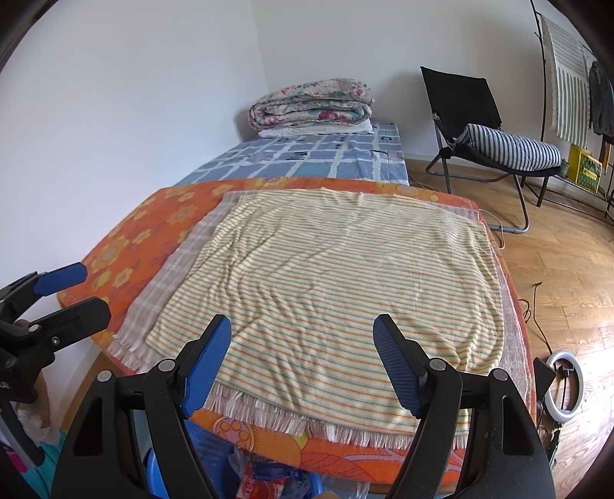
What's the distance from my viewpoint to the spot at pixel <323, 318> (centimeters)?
30 centimeters
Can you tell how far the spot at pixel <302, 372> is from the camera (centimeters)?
25 centimeters
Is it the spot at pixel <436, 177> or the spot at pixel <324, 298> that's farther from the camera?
The spot at pixel <436, 177>
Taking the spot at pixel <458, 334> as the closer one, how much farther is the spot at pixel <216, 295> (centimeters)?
10 centimeters
